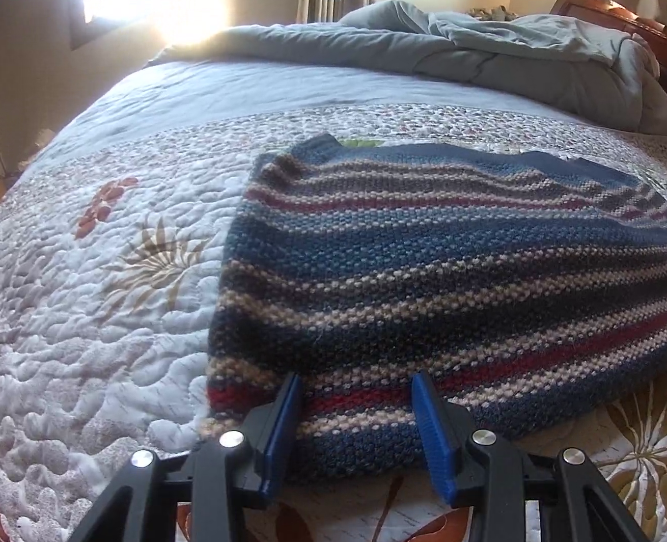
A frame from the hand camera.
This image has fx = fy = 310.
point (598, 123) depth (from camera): 50.4 cm
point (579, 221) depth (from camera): 14.5 cm
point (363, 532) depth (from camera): 8.6 cm
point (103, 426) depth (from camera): 10.5 cm
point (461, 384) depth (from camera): 11.0 cm
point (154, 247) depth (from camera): 19.8 cm
